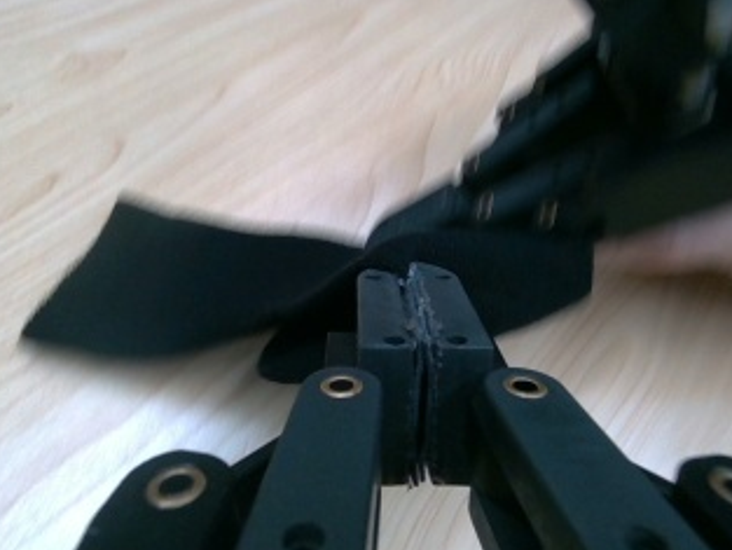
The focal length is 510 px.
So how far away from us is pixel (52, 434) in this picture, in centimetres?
15.5 cm
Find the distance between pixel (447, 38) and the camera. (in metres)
0.326 m
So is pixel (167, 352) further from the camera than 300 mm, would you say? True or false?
False
